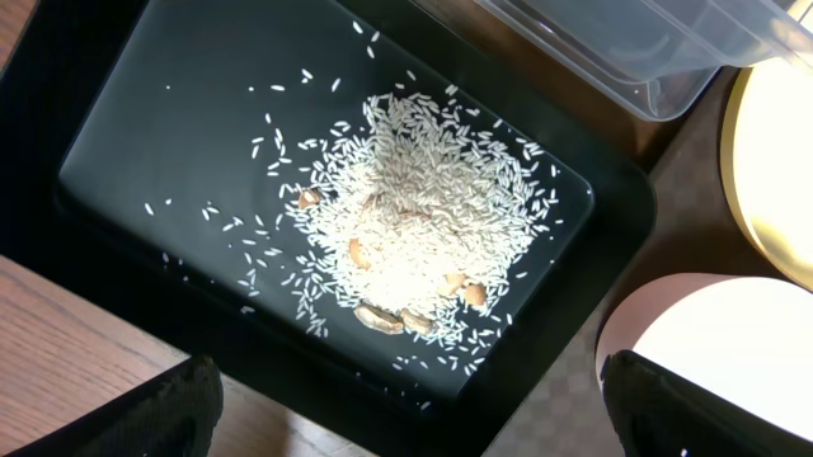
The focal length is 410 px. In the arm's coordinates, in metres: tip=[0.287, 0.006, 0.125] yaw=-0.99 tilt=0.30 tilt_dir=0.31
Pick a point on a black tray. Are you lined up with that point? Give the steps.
Black tray: at (80, 253)
Where the gripper would land: (388, 251)
Offset right in the picture ≈ -0.152 m
Offset up in the picture ≈ 0.002 m
Picture right, in the arm's axes = (cos(yaw), sin(yaw)) = (cos(-0.99), sin(-0.99)) = (0.549, -0.836)
Picture up, in the arm's axes = (-sin(yaw), cos(yaw)) = (0.836, 0.549)
Move = offset right * picture right + offset up * picture up = -0.152 * (0.549, -0.836) + 0.002 * (0.836, 0.549) = (-0.082, 0.128) m
New position = tip + move = (0.287, 0.006) + (-0.082, 0.128) = (0.205, 0.134) m
Length of the move = sqrt((-0.082)^2 + 0.128^2) = 0.152 m
Lined up (within 0.02 m)? 0.152 >= 0.02, so no
